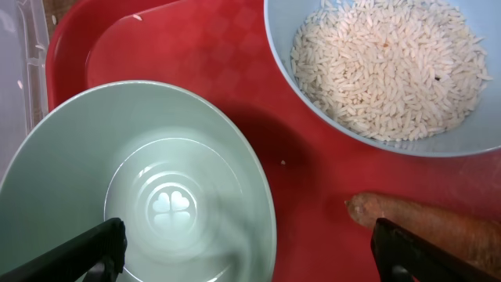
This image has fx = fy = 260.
In the end effector frame, the vertical misalignment between the approach axis and the red tray at <273, 117> is 2.1 centimetres up.
Relative to the gripper, the red tray at <273, 117> is on the right.
The left-right offset of the mint-green bowl at <156, 180> with respect to the end effector is 5.3 centimetres to the left.
The approach depth from the fingertips to the mint-green bowl at <156, 180> is about 5.0 centimetres.
